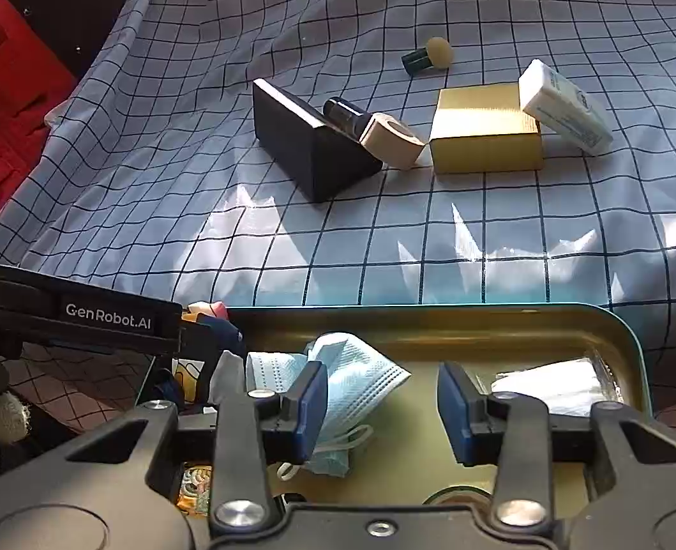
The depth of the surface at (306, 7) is 578 mm.
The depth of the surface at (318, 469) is 244 mm.
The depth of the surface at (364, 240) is 335 mm.
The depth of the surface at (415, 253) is 313 mm.
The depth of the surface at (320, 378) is 126 mm.
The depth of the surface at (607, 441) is 66 mm.
